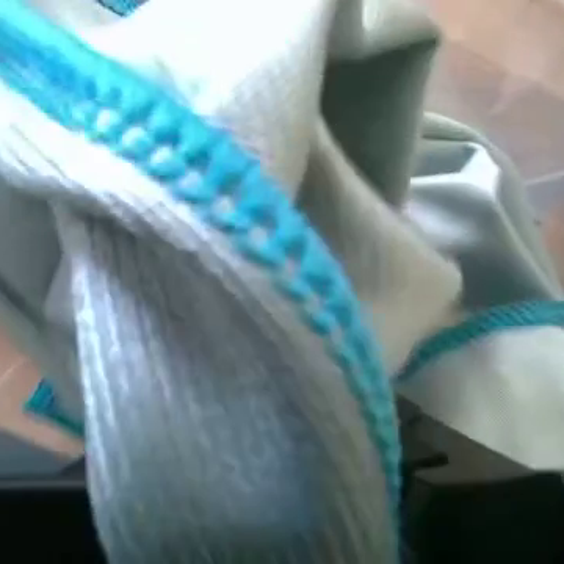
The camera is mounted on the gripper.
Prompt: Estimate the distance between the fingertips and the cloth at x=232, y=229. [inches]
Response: The fingertips are 2.5 inches from the cloth at x=232, y=229.

